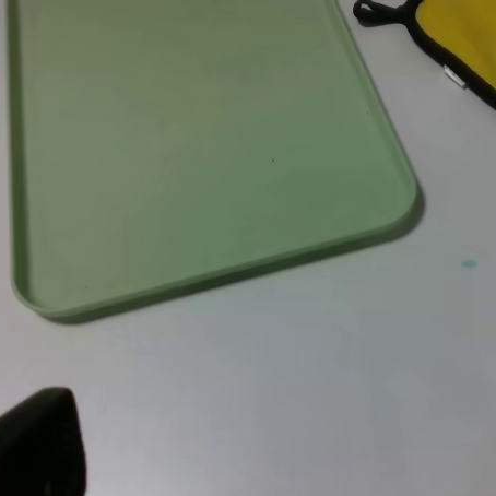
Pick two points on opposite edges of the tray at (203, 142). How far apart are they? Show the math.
True size ≈ 27.8 cm
Opposite edges: (11, 161), (403, 154)
Size in the image = √((403 − 11)² + (161 − 154)²) = 392 px
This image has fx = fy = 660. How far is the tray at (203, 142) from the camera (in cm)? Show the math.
Depth = focal length × true size / size in the image = 660 × 27.8 / 392 = 46.8 cm
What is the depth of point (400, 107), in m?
0.494
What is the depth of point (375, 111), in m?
0.487
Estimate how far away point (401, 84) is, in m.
0.506
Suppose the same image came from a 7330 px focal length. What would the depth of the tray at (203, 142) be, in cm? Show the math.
Depth = focal length × true size / size in the image = 7330 × 27.8 / 392 = 519.8 cm
